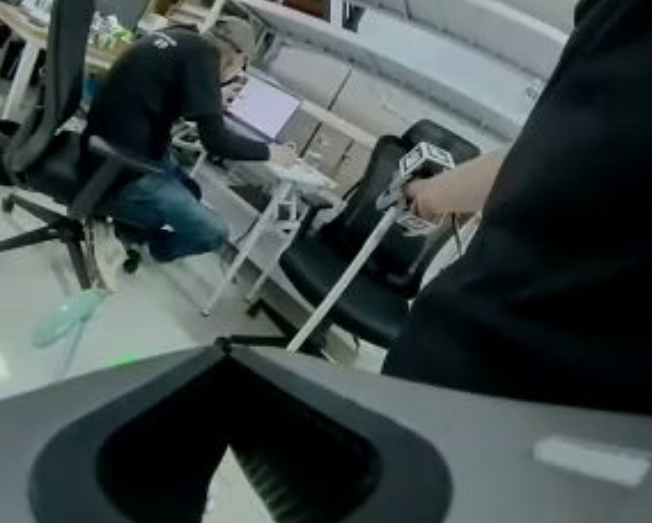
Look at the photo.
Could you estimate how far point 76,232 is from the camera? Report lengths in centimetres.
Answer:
Approx. 108.4 cm
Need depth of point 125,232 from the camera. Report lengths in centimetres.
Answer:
Approx. 118.7 cm
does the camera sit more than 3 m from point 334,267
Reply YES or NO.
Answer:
NO
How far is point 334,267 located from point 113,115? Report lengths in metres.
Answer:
Approx. 0.999 m
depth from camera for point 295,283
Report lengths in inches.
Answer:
Approx. 48.0 in
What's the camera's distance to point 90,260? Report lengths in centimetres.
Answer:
Approx. 111.4 cm
